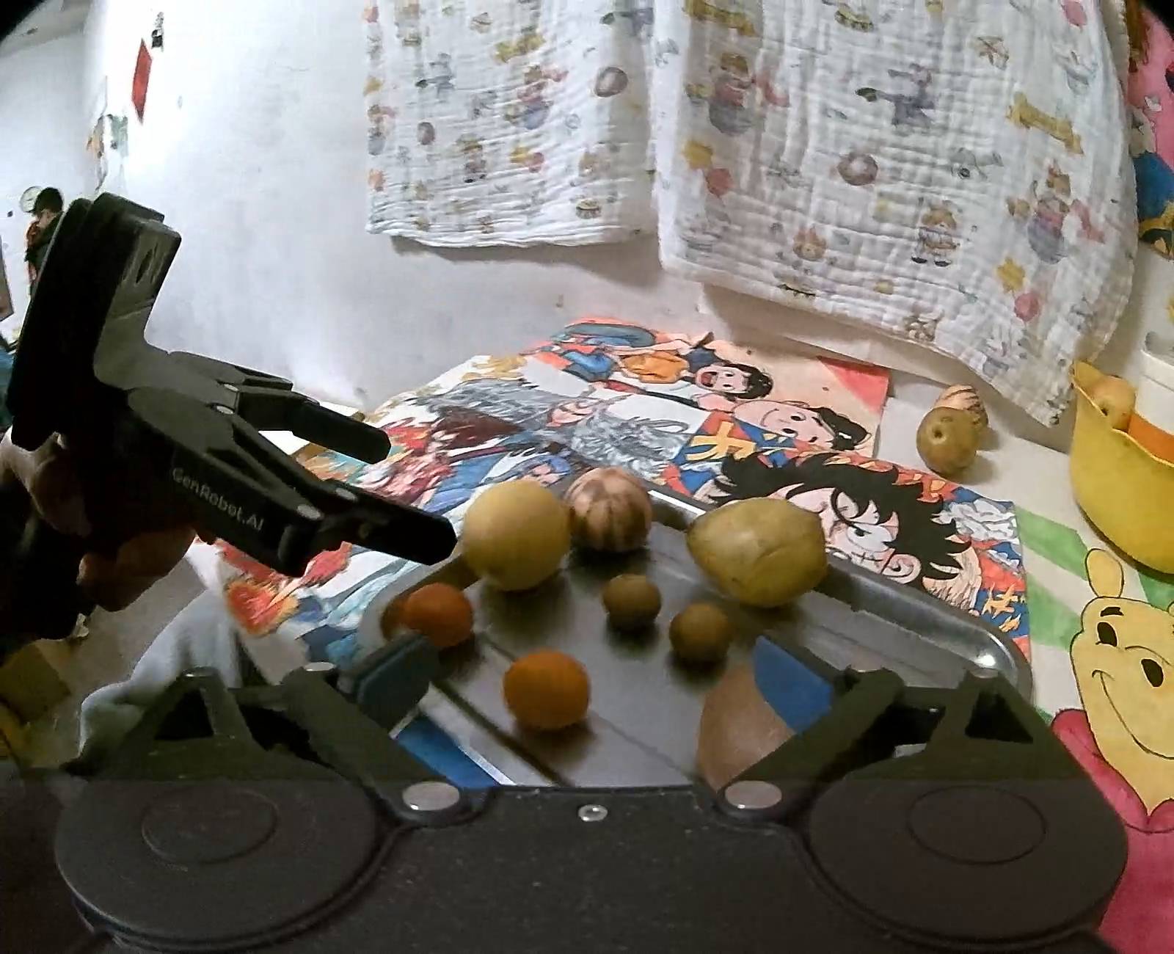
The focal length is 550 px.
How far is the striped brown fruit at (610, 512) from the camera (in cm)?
31.0
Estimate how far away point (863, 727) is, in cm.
6.9
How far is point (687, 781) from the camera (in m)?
0.198
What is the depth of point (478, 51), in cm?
50.0
